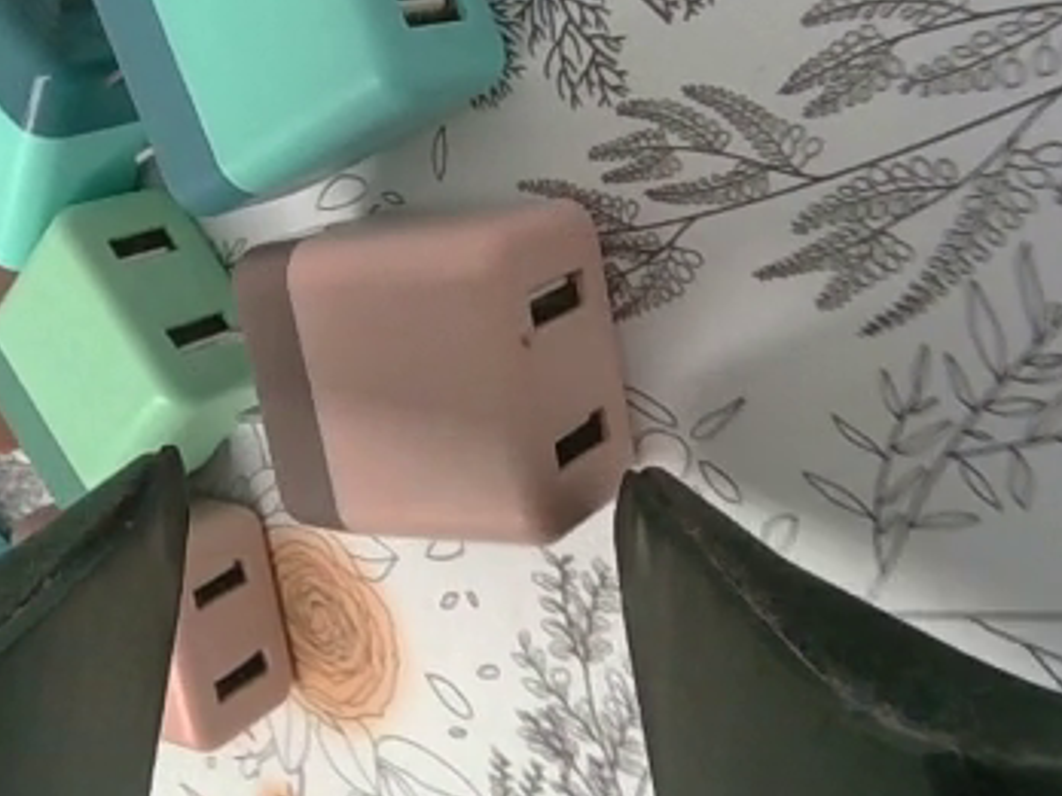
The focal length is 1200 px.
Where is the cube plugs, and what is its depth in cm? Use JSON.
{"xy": [425, 370], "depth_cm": 14.5}
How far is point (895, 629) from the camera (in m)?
0.091
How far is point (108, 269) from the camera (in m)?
0.187
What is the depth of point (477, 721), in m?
0.196
